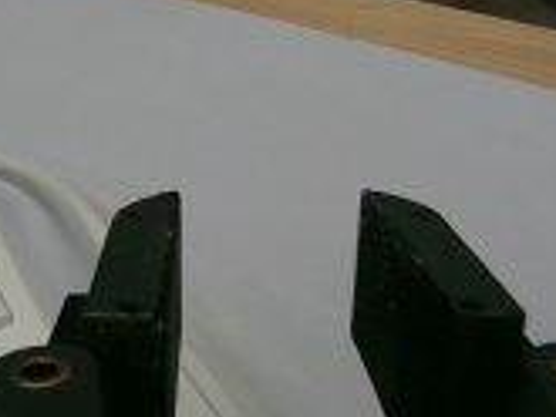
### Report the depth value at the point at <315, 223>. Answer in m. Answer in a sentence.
Seen from the camera, the point at <315, 223> lies at a depth of 0.289 m.

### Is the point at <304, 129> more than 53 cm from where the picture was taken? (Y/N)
N

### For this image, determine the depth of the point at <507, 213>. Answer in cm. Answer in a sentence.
The point at <507, 213> is at a depth of 29.2 cm.

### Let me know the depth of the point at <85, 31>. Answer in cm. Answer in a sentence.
The z-distance from the camera to the point at <85, 31> is 41.5 cm.

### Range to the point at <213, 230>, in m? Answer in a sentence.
Seen from the camera, the point at <213, 230> lies at a depth of 0.286 m.

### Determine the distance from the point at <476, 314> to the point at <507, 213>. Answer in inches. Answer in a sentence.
The segment joining the point at <476, 314> and the point at <507, 213> has a length of 9.0 in.

